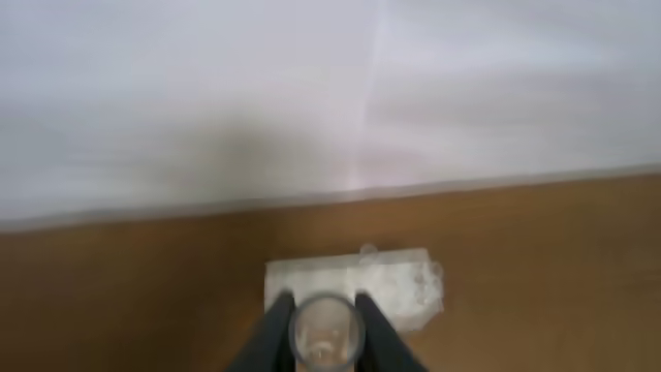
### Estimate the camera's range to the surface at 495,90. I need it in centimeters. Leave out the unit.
38.2

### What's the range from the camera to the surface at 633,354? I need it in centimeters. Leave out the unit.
39.3

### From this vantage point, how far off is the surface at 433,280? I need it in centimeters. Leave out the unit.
34.9

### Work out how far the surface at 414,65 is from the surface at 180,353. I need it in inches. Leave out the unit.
16.1

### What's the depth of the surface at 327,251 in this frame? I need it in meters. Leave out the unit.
0.459

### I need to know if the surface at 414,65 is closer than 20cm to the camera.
no

